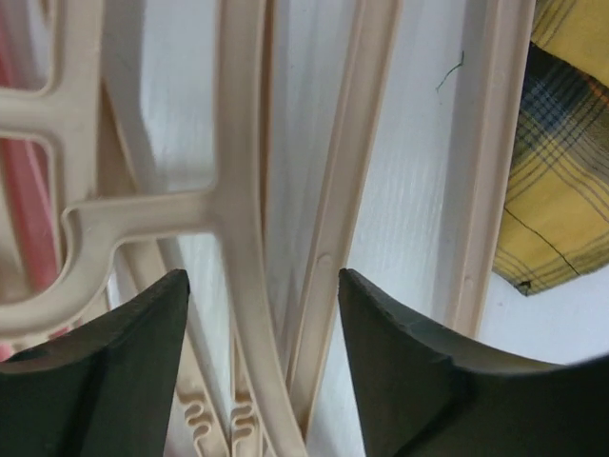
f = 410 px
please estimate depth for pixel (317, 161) 0.171 m
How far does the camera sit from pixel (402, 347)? 0.082 m
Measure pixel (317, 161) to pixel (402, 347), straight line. 0.104 m
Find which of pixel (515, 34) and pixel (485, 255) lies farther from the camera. pixel (485, 255)
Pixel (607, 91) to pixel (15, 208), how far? 0.229 m
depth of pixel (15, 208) 0.148 m
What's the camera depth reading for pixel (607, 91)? 0.164 m
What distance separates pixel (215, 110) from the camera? 0.144 m
